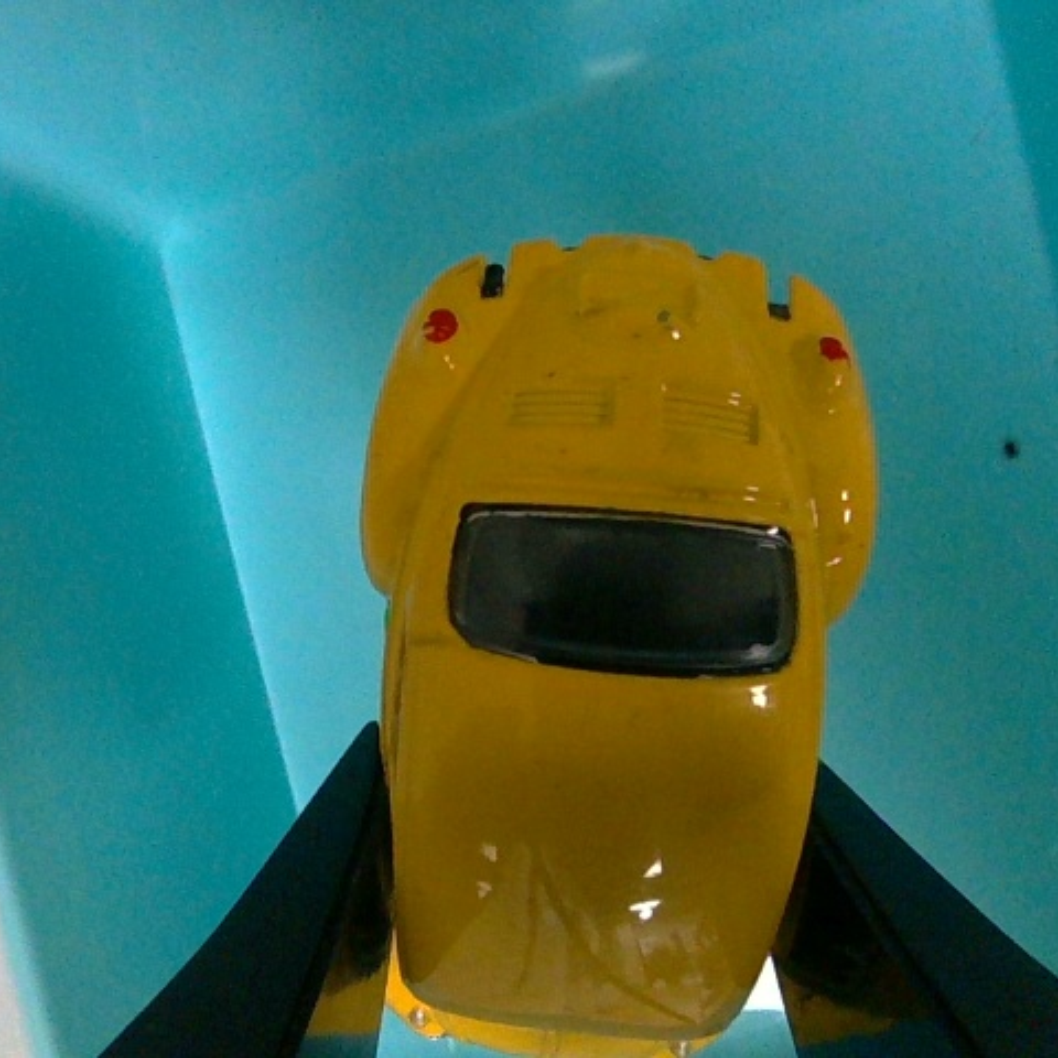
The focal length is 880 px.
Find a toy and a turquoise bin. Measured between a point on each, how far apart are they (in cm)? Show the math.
Toy: at (620, 490), depth ≈ 6.9 cm
Turquoise bin: at (139, 232), depth ≈ 22.3 cm
Gap in the image plane ≈ 12.3 cm
Depth gap = 22.3 - 6.9 = 15.4 cm
Distance = √(gap in the image plane² + depth gap²) = √(12.3² + 15.4²) = 19.7 cm
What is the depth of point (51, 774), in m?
0.159
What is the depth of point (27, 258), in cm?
18.2
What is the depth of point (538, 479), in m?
0.070
